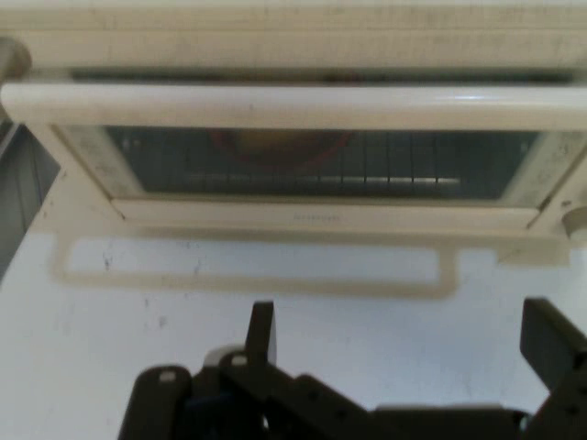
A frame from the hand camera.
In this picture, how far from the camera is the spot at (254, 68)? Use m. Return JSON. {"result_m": 0.346}
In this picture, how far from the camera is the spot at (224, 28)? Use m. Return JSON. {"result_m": 0.322}
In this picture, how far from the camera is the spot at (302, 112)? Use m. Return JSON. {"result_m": 0.300}
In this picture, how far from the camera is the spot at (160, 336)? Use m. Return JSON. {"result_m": 0.541}
